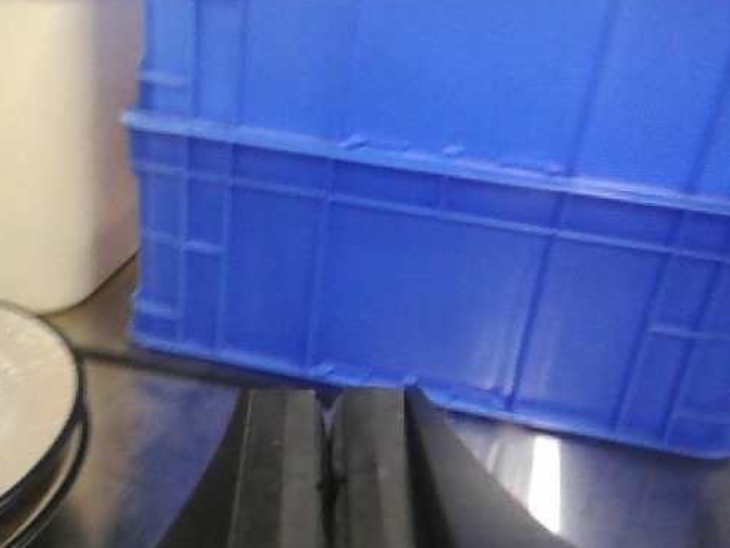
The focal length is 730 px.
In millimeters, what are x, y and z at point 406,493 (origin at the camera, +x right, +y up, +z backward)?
(5, -27, -92)

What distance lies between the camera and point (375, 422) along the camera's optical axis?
0.346 ft

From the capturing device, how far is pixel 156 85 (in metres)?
0.451

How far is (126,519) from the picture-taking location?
0.387 m

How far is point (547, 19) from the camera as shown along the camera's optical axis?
0.400 m

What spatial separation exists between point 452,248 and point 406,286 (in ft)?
0.131

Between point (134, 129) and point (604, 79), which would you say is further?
point (134, 129)

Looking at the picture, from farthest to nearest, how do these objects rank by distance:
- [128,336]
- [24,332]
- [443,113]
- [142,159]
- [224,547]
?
1. [128,336]
2. [142,159]
3. [443,113]
4. [24,332]
5. [224,547]

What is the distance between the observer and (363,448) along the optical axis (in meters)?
0.100

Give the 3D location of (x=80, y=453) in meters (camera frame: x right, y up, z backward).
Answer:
(-0.133, -0.084, -0.342)

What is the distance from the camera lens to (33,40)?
449mm

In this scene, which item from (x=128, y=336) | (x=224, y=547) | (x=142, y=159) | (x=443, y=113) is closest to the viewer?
(x=224, y=547)

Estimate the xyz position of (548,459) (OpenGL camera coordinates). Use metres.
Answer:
(0.113, -0.116, -0.472)

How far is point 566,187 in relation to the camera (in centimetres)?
42.6

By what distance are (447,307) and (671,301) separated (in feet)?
0.429

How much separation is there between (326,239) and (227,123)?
0.096m

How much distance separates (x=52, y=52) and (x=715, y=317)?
0.439 metres

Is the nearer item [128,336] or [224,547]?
[224,547]

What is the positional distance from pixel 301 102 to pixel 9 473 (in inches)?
10.01

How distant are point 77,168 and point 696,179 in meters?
0.396

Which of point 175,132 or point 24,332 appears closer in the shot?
point 24,332

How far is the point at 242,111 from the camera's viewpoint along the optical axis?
1.470ft

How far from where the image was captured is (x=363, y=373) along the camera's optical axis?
0.504 meters
